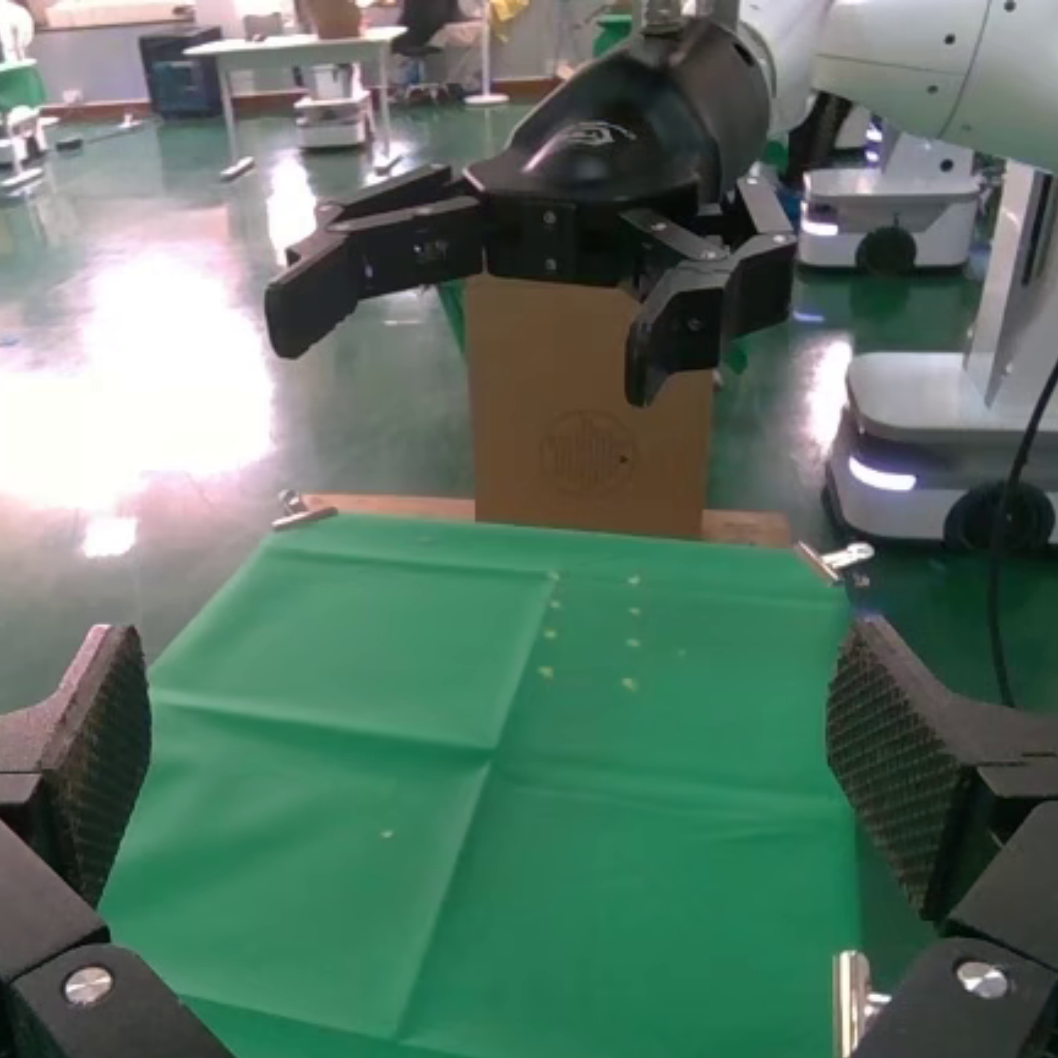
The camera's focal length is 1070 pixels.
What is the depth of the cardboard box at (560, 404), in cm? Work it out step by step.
Actual span ≈ 39.0 cm
Endpoints: (471, 397), (711, 417)
Span in pixels = √((711 - 471)² + (417 - 397)²) = 241 px
Depth = focal length × actual span / span in pixels = 1070 × 39.0 / 241 = 173.2 cm
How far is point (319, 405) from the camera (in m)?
3.097
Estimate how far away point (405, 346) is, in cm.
346.0
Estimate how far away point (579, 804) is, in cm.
80.1
